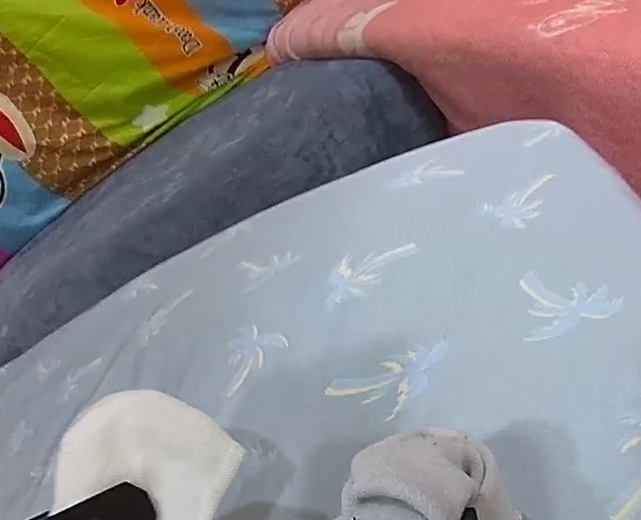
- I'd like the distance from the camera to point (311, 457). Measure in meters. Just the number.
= 0.220
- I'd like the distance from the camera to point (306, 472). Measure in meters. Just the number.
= 0.215
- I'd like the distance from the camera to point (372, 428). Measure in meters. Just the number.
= 0.217
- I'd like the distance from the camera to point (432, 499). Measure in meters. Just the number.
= 0.105
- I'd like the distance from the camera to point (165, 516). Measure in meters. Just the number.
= 0.140
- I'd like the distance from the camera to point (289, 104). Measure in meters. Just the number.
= 0.725
